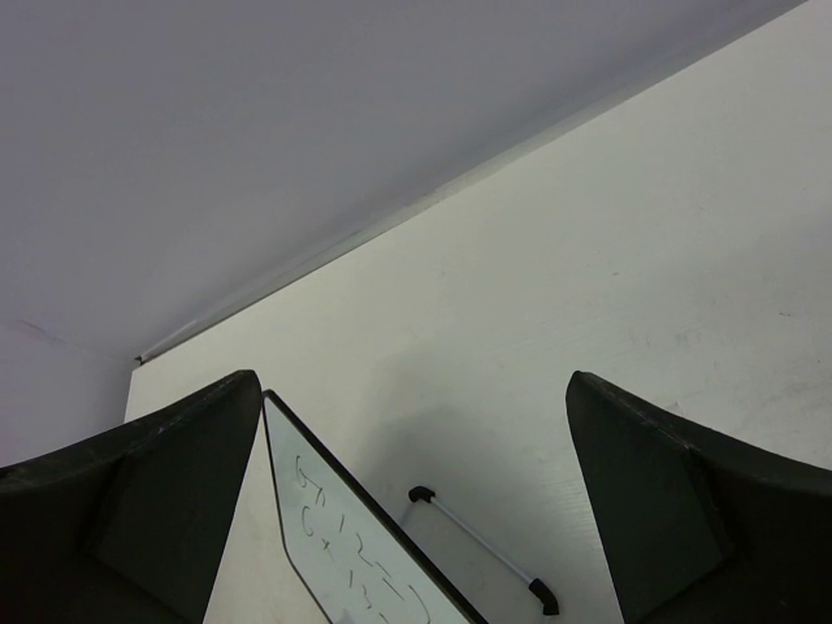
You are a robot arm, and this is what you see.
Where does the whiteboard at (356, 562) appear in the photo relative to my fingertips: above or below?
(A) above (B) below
B
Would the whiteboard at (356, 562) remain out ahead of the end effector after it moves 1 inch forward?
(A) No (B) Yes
A
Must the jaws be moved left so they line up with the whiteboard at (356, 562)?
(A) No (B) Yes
B
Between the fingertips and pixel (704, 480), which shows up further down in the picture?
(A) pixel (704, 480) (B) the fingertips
A
